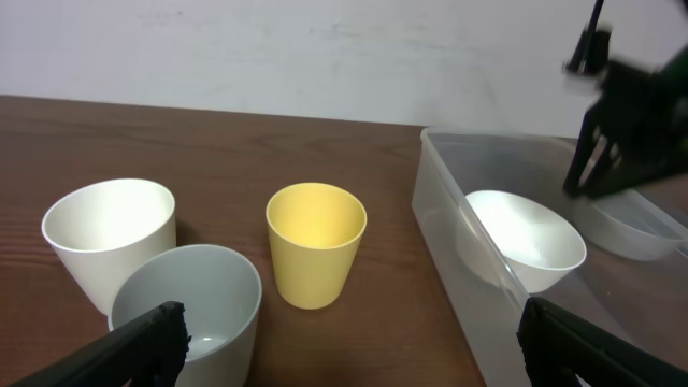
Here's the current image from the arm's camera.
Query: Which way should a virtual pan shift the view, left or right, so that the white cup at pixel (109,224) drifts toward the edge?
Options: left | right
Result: right
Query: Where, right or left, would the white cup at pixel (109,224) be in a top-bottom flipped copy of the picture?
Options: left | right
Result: left
